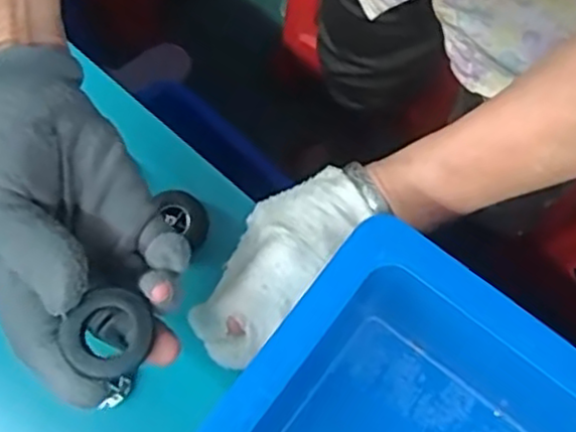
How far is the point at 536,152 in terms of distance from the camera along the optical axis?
13.18 inches

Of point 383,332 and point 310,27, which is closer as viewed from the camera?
point 383,332

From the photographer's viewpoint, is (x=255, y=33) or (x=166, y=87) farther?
(x=255, y=33)

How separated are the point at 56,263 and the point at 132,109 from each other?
15.8cm

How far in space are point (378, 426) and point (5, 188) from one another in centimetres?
22.6

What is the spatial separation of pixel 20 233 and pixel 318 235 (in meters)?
0.146

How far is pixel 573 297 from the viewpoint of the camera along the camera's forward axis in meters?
1.158

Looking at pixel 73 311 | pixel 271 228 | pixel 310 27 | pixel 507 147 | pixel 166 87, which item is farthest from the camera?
pixel 310 27

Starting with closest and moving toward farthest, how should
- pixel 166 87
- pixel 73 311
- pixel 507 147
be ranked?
pixel 73 311
pixel 507 147
pixel 166 87

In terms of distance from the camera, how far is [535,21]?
44.6 centimetres

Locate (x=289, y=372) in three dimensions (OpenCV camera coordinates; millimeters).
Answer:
(1, 64, 294)

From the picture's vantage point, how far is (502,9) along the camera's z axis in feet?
1.471

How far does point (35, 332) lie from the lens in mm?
312

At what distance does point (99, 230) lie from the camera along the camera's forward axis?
33.0 centimetres

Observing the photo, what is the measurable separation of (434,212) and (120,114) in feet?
0.645

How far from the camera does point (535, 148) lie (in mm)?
334

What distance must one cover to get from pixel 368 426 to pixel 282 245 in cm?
11.2

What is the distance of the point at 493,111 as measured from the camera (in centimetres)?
34.3

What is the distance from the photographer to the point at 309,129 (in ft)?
3.993

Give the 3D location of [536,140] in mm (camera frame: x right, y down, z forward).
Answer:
(120, -37, 331)

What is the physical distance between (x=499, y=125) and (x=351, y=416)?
0.176 m

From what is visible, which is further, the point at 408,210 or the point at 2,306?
the point at 408,210

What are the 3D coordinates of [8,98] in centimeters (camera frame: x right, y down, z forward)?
(-11.7, -5.0, 30.3)
